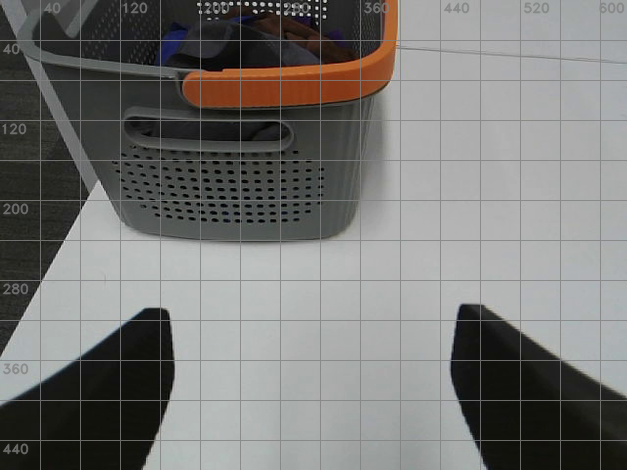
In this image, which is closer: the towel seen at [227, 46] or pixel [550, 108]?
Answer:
the towel seen at [227, 46]
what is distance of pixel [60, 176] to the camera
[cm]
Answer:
153 centimeters
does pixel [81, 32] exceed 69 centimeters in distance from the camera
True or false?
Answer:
false
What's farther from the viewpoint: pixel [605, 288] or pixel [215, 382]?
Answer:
pixel [605, 288]
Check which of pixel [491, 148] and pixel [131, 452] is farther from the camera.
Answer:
pixel [491, 148]
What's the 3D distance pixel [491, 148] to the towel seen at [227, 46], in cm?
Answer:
31 centimeters
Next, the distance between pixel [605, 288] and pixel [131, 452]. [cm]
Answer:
45 centimeters
